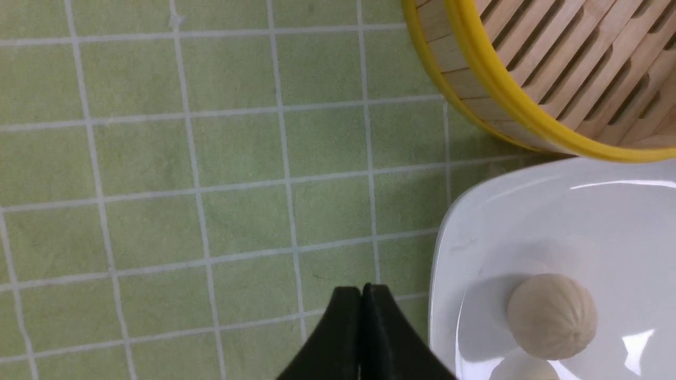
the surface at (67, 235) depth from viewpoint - 248 millimetres.
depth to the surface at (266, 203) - 266 millimetres.
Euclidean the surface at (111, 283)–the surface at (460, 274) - 196 millimetres.
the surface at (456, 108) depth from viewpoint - 276 millimetres.
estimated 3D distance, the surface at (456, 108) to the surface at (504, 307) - 127 millimetres.
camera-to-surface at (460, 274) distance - 286 millimetres.
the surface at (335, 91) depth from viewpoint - 264 millimetres.
